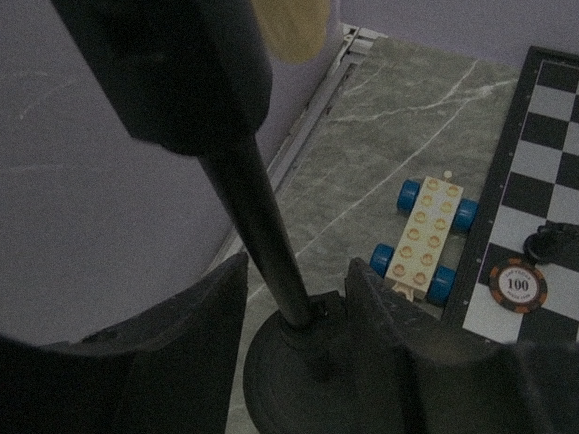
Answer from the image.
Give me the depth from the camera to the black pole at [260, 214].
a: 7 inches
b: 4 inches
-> b
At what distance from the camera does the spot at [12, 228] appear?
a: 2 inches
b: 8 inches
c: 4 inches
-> b
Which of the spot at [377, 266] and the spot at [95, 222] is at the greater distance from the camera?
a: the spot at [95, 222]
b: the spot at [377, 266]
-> b
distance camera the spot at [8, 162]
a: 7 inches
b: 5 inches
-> a
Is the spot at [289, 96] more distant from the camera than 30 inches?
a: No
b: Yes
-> a
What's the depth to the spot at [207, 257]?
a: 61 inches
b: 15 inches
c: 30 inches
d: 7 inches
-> b
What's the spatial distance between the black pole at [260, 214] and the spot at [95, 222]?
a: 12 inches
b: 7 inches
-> b
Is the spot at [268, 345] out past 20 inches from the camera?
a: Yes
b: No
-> b
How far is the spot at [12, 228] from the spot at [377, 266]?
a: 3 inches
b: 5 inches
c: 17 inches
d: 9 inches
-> d
